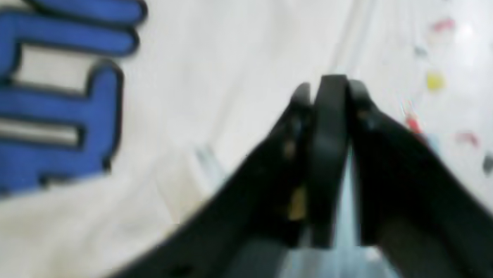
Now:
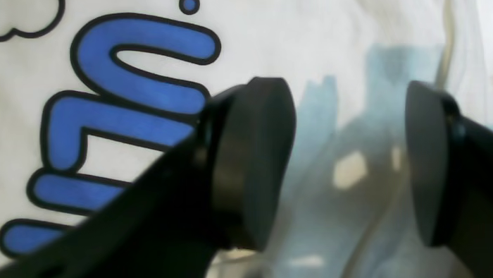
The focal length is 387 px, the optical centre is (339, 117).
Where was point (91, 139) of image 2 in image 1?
[25, 49]
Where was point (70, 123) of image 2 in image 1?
[6, 36]
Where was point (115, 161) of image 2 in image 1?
[48, 68]
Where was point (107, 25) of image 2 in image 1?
out of view
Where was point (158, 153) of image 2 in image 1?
[93, 58]
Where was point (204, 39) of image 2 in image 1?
out of view
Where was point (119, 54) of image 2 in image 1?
out of view
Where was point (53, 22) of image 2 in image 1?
out of view
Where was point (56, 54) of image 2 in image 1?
out of view
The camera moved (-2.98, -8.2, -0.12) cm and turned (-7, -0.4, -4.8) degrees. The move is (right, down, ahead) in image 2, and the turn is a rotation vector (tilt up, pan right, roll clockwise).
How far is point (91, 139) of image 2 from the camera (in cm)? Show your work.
Match in image 1: (25, 49)
Lens distortion: small
Without the rotation = (25, 49) rotated by (7, 0.4, 4.8) degrees = (28, -28)
Shift in y = -28 - 139 = -167 px
Pixels from centre = -28 - 117 = -145 px
Depth = (focal length · move down - pixels from centre · move ahead) / shift = (387 · (-8.2) - (-145) · (-0.12)) / (-167) = (-3173.4 - 17.4) / (-167) = -3190.8 / (-167) = 19.1 cm
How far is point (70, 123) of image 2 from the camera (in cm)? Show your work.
Match in image 1: (6, 36)
Lens distortion: small
Without the rotation = (6, 36) rotated by (7, 0.4, 4.8) degrees = (8, -43)
Shift in y = -43 - 123 = -166 px
Pixels from centre = -43 - 117 = -160 px
Depth = (focal length · move down - pixels from centre · move ahead) / shift = (387 · (-8.2) - (-160) · (-0.12)) / (-166) = (-3173.4 - 19.2) / (-166) = -3192.6 / (-166) = 19.2 cm
